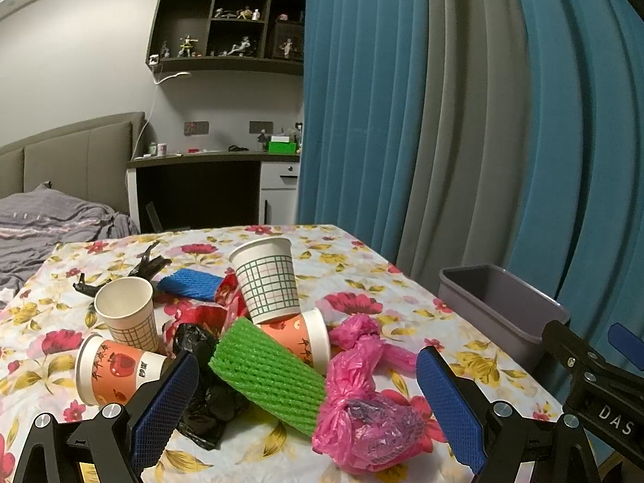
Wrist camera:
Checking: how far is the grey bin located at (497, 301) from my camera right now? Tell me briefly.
The grey bin located at (497, 301) sits about 539 millimeters away.
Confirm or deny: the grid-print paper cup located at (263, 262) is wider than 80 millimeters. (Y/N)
N.
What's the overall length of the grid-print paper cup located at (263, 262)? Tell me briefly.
I'd say 79 millimeters.
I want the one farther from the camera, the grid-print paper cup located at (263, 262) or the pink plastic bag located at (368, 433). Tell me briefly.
Farther: the grid-print paper cup
